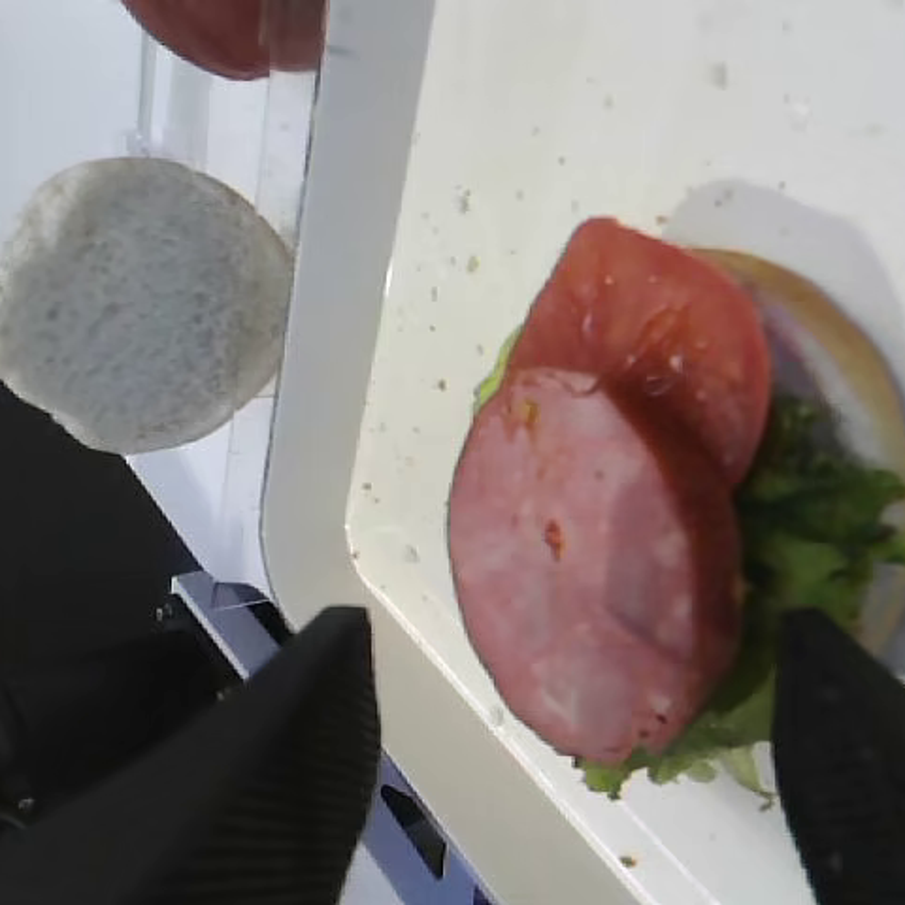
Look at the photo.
Input: Is the tomato slice at pixel (636, 312) at a distance of less than 8cm from the tips of the gripper fingers?
Output: yes
